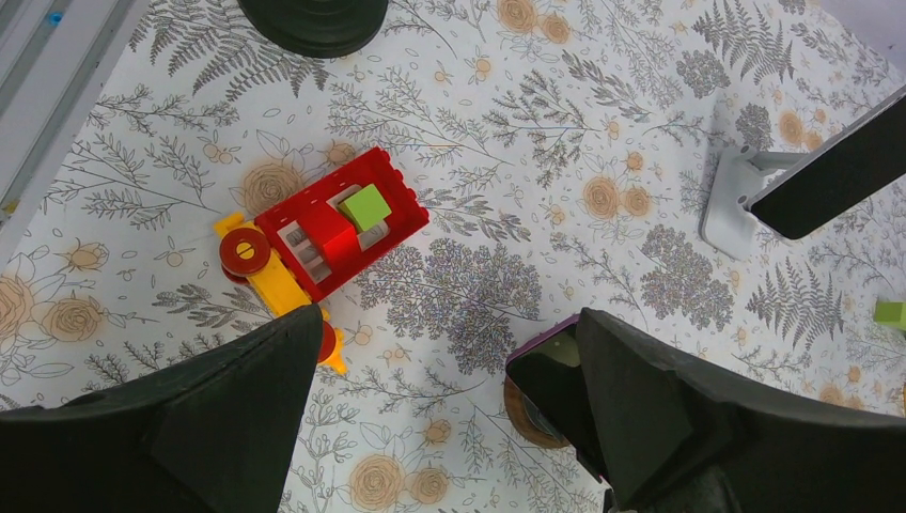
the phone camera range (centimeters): 29
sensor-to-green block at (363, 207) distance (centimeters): 31
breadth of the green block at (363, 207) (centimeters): 3
